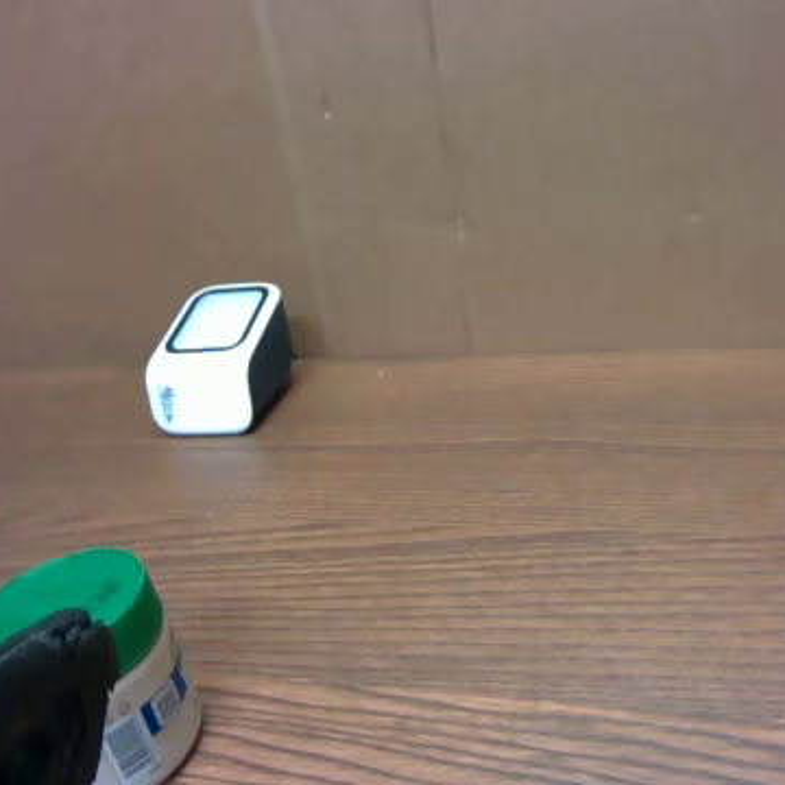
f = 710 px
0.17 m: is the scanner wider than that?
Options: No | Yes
No

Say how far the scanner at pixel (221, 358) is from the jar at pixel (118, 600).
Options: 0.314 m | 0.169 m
0.314 m

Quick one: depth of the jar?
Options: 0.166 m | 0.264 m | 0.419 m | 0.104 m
0.264 m

